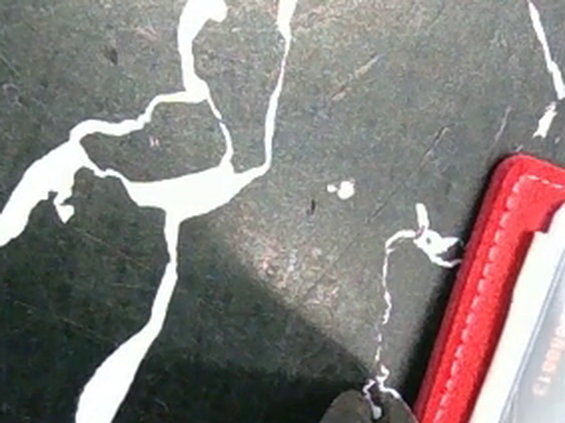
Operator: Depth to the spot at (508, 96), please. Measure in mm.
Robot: 141
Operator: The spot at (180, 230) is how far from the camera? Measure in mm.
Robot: 128
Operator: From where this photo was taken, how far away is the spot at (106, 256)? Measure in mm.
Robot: 125
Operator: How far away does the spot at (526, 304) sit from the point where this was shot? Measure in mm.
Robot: 146
